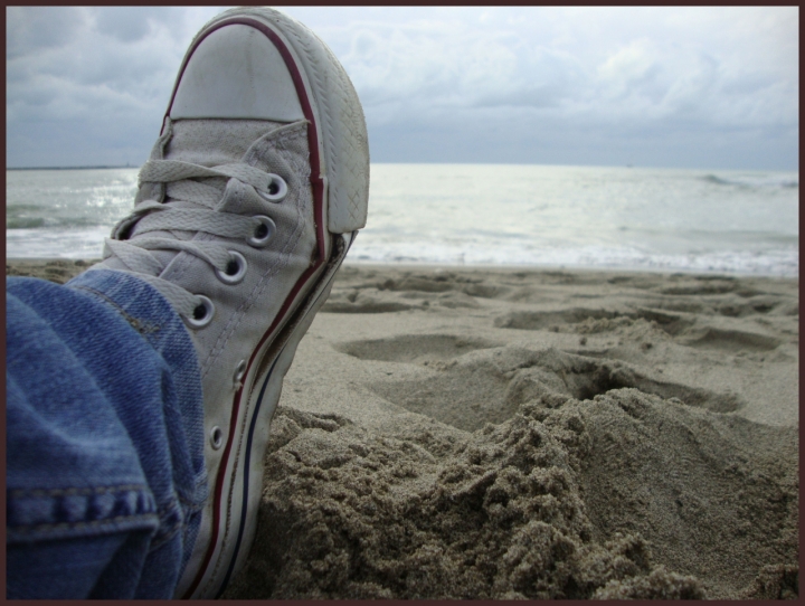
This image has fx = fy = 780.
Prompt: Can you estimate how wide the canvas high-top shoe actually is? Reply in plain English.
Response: It's about 9.5 centimeters across.

